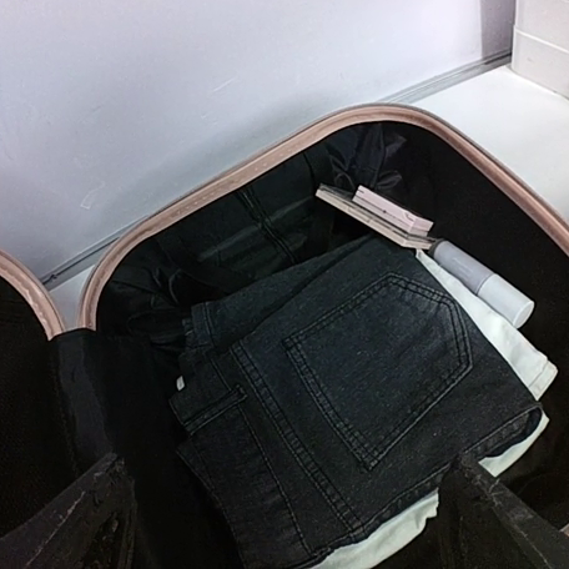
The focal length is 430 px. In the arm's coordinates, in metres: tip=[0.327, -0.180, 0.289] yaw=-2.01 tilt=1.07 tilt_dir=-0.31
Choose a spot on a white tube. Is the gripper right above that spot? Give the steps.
White tube: pixel (483, 285)
Where the gripper would land: (359, 509)
Gap right in the image ≈ 0.123 m
Gap up in the image ≈ 0.176 m
Image right, in the arm's axes = (cos(yaw), sin(yaw)) = (cos(-2.01), sin(-2.01)) = (-0.425, -0.905)
Image up, in the arm's axes = (-sin(yaw), cos(yaw)) = (0.905, -0.425)
Move = gap right * image right + gap up * image up = 0.123 * (-0.425, -0.905) + 0.176 * (0.905, -0.425) = (0.107, -0.186) m
Goal = tip + move = (0.327, -0.180) + (0.107, -0.186) = (0.434, -0.366) m
Distance to move = sqrt(0.107^2 + (-0.186)^2) = 0.215 m
Lined up (within 0.02 m)? 0.215 >= 0.02, so no
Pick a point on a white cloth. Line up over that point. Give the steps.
White cloth: pixel (503, 343)
Where the gripper would land: (359, 509)
Gap right in the image ≈ 0.128 m
Gap up in the image ≈ 0.119 m
Image right, in the arm's axes = (cos(yaw), sin(yaw)) = (cos(-2.01), sin(-2.01)) = (-0.425, -0.905)
Image up, in the arm's axes = (-sin(yaw), cos(yaw)) = (0.905, -0.425)
Move = gap right * image right + gap up * image up = 0.128 * (-0.425, -0.905) + 0.119 * (0.905, -0.425) = (0.053, -0.166) m
Goal = tip + move = (0.327, -0.180) + (0.053, -0.166) = (0.380, -0.346) m
Distance to move = sqrt(0.053^2 + (-0.166)^2) = 0.174 m
Already lined up (within 0.02 m)? 0.174 >= 0.02, so no
